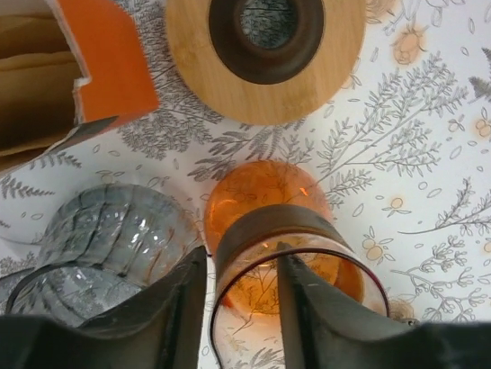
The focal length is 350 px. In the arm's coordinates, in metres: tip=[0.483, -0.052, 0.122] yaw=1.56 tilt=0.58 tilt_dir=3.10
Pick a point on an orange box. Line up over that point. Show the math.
Orange box: pixel (110, 53)
Spot straight below the gripper: (240, 253)
Offset right in the image ≈ -0.053 m
Offset up in the image ≈ 0.080 m
Image right, in the arm's axes = (cos(yaw), sin(yaw)) = (cos(1.56), sin(1.56)) = (0.011, 1.000)
Image up, in the arm's axes = (-sin(yaw), cos(yaw)) = (-1.000, 0.011)
Move = offset right × image right + offset up × image up = -0.053 × (0.011, 1.000) + 0.080 × (-1.000, 0.011) = (-0.081, -0.052) m
Goal = tip + move = (0.483, -0.052) + (-0.081, -0.052) = (0.402, -0.104) m
Distance to move = √((-0.081)² + (-0.052)²) = 0.096 m
Lined up to begin with (within 0.02 m)? 0.096 ≥ 0.02, so no
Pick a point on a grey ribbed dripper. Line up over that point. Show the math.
Grey ribbed dripper: pixel (106, 243)
Spot straight below the gripper: (240, 253)
Offset right in the image ≈ -0.070 m
Offset up in the image ≈ -0.010 m, after correcting for the viewing angle (in raw pixels, the point is above the landing spot)
Image right, in the arm's axes = (cos(yaw), sin(yaw)) = (cos(1.56), sin(1.56)) = (0.011, 1.000)
Image up, in the arm's axes = (-sin(yaw), cos(yaw)) = (-1.000, 0.011)
Move = offset right × image right + offset up × image up = -0.070 × (0.011, 1.000) + (-0.010) × (-1.000, 0.011) = (0.009, -0.070) m
Goal = tip + move = (0.483, -0.052) + (0.009, -0.070) = (0.492, -0.122) m
Distance to move = √(0.009² + (-0.070)²) = 0.071 m
Lined up to begin with (within 0.02 m)? 0.071 ≥ 0.02, so no
